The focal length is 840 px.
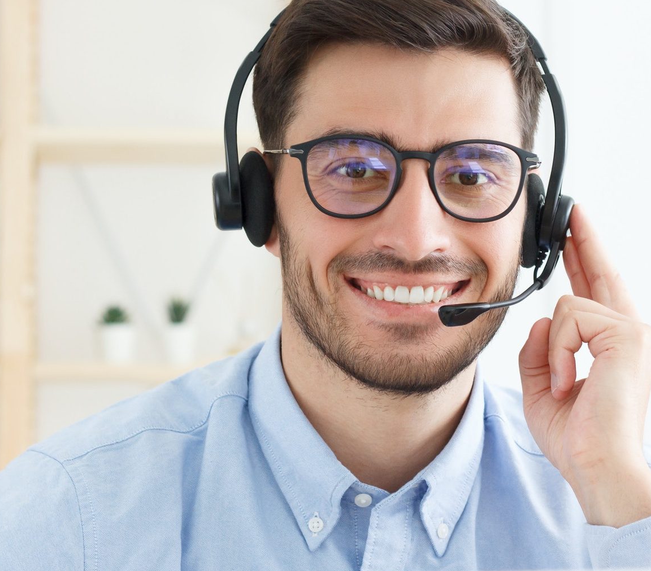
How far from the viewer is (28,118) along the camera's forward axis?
2301 millimetres

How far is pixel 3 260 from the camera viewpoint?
7.48ft

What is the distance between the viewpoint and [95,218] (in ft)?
8.34

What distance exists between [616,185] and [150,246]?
1.41m

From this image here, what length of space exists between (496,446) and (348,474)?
0.88 feet

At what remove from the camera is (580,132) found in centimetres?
258

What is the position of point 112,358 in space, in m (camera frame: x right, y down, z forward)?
(-0.59, 0.20, 2.37)

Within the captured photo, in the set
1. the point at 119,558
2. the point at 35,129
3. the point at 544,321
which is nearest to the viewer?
the point at 119,558

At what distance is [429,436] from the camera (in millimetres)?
1298

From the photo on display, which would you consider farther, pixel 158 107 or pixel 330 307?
pixel 158 107

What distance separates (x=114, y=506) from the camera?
1.11m

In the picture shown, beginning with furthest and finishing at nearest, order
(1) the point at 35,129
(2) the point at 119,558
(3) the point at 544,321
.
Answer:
(1) the point at 35,129 > (3) the point at 544,321 > (2) the point at 119,558

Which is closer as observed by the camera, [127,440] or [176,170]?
[127,440]

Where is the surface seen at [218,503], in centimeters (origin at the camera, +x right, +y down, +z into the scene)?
(-14, 29, 114)

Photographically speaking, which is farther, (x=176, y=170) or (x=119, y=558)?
(x=176, y=170)

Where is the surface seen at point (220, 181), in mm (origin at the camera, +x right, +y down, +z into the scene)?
(-161, -160, 1298)

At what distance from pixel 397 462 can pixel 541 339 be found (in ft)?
0.95

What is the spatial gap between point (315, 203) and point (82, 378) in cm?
132

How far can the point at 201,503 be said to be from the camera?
1135 millimetres

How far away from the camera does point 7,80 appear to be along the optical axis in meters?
2.29

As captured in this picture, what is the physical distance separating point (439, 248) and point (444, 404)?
10.2 inches

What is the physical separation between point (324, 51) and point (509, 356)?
1564mm

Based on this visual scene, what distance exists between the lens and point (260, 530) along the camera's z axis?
1130 millimetres
